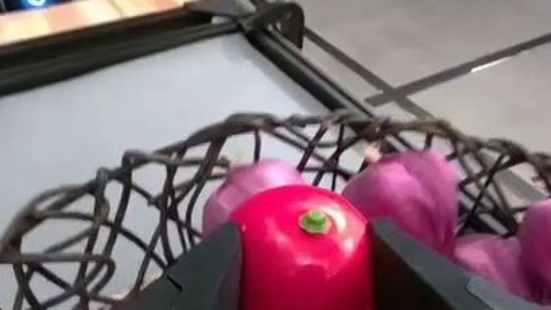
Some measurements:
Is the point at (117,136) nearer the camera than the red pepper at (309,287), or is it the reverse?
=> The red pepper at (309,287)
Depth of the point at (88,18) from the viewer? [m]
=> 0.483 meters
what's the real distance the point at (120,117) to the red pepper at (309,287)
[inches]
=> 12.5 inches
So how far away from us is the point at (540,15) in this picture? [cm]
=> 254.8 centimeters
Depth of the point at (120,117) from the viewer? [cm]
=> 37.0 centimeters
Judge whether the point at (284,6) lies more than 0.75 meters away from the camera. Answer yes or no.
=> No
